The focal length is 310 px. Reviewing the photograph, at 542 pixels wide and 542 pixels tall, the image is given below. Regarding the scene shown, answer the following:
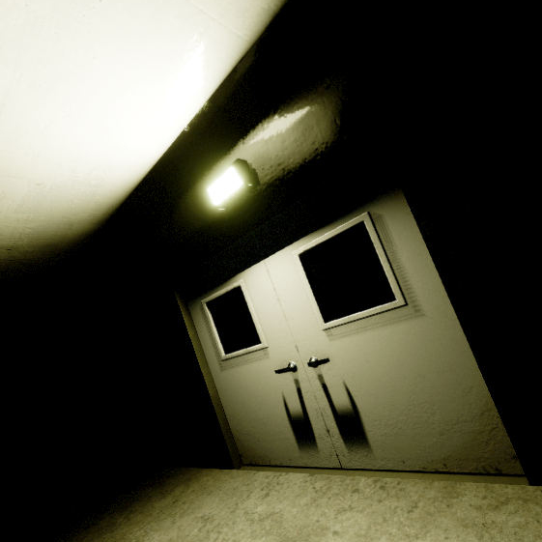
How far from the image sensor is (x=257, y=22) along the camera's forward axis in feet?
7.19

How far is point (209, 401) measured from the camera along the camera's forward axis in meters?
3.89

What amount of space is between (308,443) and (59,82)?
11.8 feet

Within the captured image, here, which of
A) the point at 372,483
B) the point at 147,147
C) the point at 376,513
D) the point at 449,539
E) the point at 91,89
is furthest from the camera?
the point at 147,147

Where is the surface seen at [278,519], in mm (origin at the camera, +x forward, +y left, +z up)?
(2485, -70, -2059)

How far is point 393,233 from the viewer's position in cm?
231

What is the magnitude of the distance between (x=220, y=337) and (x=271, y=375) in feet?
2.81

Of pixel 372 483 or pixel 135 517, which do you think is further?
pixel 135 517

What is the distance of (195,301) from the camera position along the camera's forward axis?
400 cm

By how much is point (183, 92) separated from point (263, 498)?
12.0 ft

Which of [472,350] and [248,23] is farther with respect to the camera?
[248,23]

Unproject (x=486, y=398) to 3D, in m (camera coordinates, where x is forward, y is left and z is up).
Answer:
(2.03, -1.49, -0.89)

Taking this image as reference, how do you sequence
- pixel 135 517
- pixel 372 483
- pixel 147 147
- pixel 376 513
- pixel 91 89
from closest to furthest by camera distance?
pixel 376 513 → pixel 91 89 → pixel 372 483 → pixel 147 147 → pixel 135 517

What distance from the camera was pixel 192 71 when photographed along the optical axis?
2397 millimetres

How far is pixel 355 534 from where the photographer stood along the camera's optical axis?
201 cm

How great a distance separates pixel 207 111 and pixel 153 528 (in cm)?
411

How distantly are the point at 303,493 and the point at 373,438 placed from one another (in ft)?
2.66

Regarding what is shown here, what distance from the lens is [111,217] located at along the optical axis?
4089 mm

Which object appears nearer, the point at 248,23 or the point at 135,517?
the point at 248,23

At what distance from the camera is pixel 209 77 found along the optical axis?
8.20 feet

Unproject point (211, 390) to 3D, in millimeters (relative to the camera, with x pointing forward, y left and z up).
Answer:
(3894, 744, -1523)

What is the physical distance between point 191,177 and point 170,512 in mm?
3678

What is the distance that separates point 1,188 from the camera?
2900mm
